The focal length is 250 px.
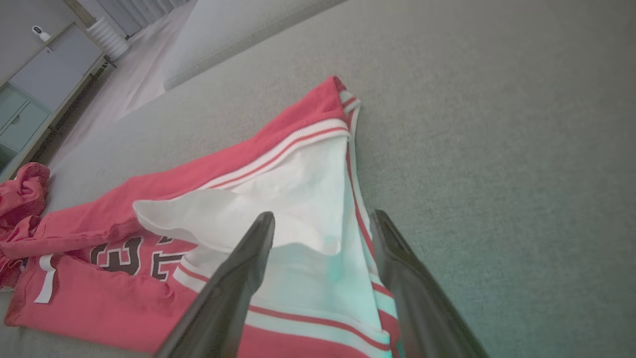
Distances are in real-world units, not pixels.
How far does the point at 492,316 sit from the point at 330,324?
0.083m

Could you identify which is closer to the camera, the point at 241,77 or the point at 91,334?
the point at 91,334

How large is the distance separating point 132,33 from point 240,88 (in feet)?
14.344

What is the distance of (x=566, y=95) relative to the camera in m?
0.148

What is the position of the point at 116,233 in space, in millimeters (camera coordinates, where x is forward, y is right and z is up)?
(218, -183, -31)

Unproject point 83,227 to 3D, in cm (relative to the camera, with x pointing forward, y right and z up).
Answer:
(24.8, -24.6, -2.9)

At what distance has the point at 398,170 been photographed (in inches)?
6.52

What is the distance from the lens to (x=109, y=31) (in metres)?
2.565

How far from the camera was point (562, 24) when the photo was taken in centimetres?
17.3

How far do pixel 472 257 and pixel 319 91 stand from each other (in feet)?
0.498

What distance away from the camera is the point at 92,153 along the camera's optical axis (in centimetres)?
39.9

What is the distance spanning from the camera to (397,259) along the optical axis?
80mm

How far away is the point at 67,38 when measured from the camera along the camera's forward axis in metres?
2.072

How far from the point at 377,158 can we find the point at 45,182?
0.599 metres

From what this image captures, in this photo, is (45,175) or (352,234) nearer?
(352,234)

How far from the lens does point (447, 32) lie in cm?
21.1

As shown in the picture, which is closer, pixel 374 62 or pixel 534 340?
pixel 534 340
